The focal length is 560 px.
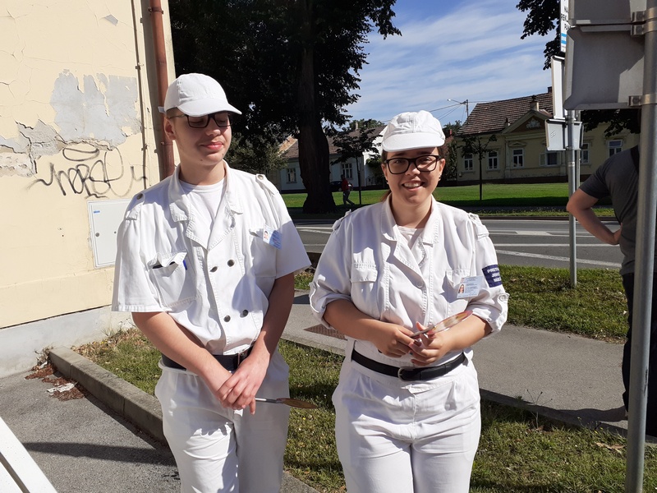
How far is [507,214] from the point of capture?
21.1m

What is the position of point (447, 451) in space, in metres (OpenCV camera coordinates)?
(0.45, 0.77, 2.09)

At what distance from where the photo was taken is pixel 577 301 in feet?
23.6

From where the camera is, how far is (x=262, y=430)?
2.28 metres

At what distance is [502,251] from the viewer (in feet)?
40.5

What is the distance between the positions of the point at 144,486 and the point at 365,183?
67031mm

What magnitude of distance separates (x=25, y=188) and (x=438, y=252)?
16.8 ft

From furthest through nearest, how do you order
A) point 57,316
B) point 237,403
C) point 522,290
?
point 522,290 > point 57,316 > point 237,403

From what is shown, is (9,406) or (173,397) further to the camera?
(9,406)

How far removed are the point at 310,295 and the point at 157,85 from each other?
548 cm

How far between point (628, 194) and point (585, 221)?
493 mm

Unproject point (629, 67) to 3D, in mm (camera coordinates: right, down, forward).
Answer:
(1376, -817, 2543)

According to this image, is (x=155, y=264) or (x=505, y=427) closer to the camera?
(x=155, y=264)

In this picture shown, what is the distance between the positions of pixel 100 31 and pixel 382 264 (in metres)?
5.65

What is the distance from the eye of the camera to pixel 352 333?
7.08ft

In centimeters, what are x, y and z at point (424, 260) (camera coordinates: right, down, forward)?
(37, 6, 217)

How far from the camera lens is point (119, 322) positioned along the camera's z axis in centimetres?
654

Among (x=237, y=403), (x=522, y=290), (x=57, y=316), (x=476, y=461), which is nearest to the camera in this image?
(x=237, y=403)

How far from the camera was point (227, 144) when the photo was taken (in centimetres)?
229

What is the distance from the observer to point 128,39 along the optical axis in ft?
21.8

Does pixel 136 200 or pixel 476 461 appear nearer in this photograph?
pixel 136 200

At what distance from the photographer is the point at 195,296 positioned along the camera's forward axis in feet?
7.17

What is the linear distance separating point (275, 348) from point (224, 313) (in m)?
0.30
